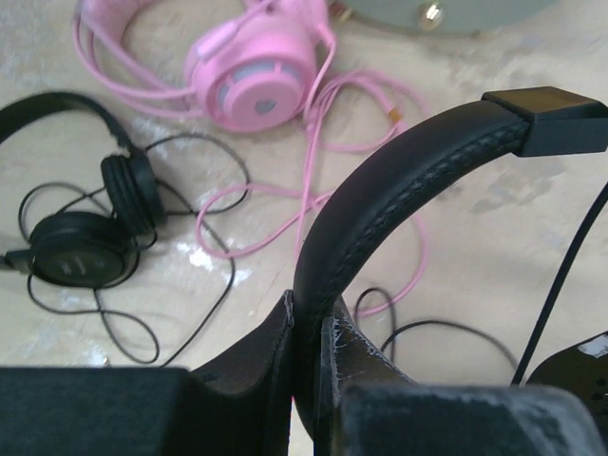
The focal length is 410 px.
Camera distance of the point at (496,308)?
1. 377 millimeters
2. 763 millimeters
1.
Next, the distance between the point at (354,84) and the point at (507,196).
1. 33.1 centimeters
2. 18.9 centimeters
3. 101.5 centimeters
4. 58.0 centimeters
2.
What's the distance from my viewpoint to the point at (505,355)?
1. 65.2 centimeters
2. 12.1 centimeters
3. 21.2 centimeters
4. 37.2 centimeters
4.
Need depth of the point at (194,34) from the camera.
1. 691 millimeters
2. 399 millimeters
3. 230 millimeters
2.
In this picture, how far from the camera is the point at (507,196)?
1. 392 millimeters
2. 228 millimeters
1.
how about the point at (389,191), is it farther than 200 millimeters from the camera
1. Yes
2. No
2.
